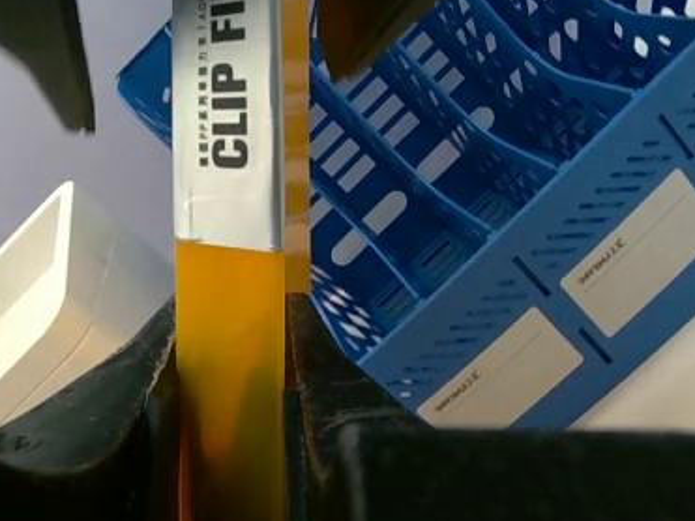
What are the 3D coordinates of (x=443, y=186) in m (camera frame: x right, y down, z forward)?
(0.081, -0.064, 0.643)

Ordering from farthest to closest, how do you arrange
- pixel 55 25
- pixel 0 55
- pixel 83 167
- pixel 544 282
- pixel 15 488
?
pixel 83 167
pixel 0 55
pixel 544 282
pixel 55 25
pixel 15 488

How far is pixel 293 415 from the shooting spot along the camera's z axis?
3.35 inches

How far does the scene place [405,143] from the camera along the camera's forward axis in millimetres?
630

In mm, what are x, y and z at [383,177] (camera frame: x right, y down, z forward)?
(29, -72, 636)

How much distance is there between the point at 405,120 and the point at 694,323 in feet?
0.93

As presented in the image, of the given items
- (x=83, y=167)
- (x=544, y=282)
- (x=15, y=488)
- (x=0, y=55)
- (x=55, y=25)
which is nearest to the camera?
(x=15, y=488)

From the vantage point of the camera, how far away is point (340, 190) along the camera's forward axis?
62.3 cm

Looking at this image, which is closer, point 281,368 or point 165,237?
point 281,368

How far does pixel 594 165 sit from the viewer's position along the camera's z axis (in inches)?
15.28

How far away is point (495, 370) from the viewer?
418 mm

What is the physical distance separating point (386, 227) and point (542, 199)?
27.5 cm

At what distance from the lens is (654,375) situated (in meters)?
0.43

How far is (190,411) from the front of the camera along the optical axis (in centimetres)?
8.5

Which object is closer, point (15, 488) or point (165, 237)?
point (15, 488)

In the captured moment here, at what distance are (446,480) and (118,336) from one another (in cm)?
42.6

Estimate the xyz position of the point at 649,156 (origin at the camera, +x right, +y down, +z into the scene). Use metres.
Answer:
(0.155, -0.054, 0.395)

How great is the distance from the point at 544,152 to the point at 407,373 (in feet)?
0.94

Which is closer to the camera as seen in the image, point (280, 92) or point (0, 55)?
point (280, 92)

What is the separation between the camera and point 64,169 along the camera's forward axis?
0.67 metres

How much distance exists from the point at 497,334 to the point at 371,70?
0.28m

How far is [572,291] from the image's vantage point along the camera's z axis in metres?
0.41

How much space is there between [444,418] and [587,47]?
11.36 inches
